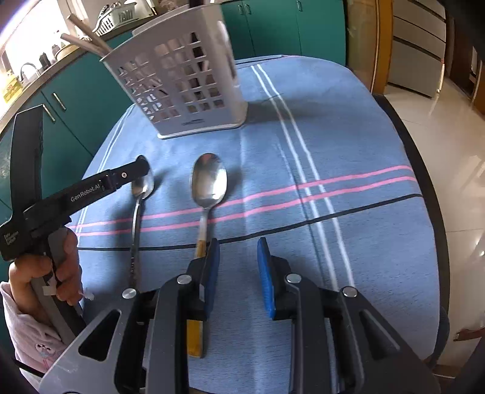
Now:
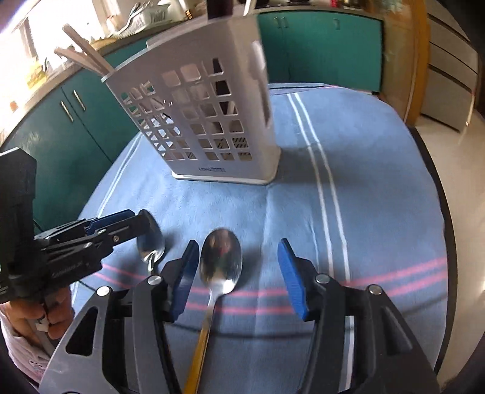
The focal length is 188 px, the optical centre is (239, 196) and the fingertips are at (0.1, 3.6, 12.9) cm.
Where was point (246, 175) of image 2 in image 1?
[221, 122]
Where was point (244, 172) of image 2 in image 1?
[220, 119]
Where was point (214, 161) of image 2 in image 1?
[195, 113]
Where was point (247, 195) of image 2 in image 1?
[224, 136]
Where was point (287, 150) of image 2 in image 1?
[253, 103]
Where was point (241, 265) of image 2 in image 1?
[226, 179]
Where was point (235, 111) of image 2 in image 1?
[209, 67]
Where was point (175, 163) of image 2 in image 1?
[162, 123]
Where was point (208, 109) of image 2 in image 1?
[188, 70]
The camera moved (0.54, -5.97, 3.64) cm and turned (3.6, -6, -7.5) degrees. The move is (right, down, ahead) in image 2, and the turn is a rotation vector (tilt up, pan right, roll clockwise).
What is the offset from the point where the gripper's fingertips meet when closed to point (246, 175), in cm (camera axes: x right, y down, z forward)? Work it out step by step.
In image 1: (221, 122)
Lens distortion: too large to triangulate
Depth ≈ 19.4 cm
Right of the camera = (x - centre x) · depth / focal length = (246 - 239) · 19.4 / 188 = 0.7 cm
Down from the camera = (y - centre y) · depth / focal length = (175 - 196) · 19.4 / 188 = -2.2 cm
From the fingertips = (right, down, depth) - fingertips = (0.7, -2.2, 19.4) - (0.1, 3.6, 12.9) = (0.6, -5.8, 6.5) cm
Between the fingers? no
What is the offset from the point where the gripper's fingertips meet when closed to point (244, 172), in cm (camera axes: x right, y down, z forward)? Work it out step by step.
In image 1: (220, 119)
Lens distortion: too large to triangulate
Depth ≈ 19.1 cm
Right of the camera = (x - centre x) · depth / focal length = (244 - 239) · 19.1 / 188 = 0.5 cm
Down from the camera = (y - centre y) · depth / focal length = (172 - 196) · 19.1 / 188 = -2.4 cm
From the fingertips = (right, down, depth) - fingertips = (0.5, -2.4, 19.1) - (0.1, 3.6, 12.9) = (0.4, -6.0, 6.2) cm
Between the fingers? no
